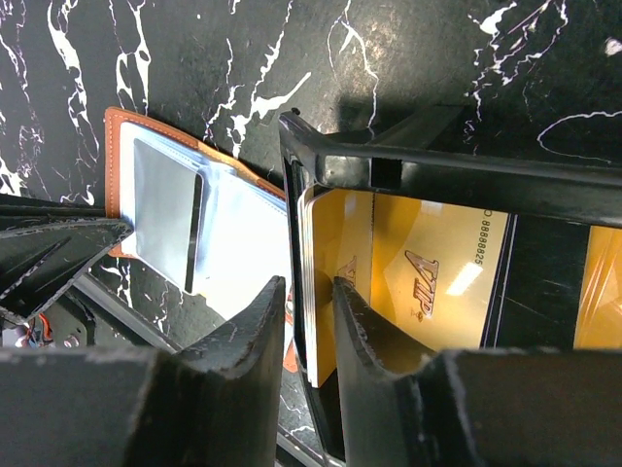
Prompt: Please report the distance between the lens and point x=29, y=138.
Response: Roughly 0.276m.

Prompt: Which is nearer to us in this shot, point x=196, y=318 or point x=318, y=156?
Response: Point x=318, y=156.

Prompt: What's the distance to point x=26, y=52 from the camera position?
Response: Roughly 0.239m.

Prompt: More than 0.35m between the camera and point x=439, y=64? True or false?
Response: False.

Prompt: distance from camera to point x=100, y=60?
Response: Roughly 0.214m.

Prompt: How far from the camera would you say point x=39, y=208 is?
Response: Roughly 0.218m.

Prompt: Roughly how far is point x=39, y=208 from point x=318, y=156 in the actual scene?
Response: Roughly 0.206m.

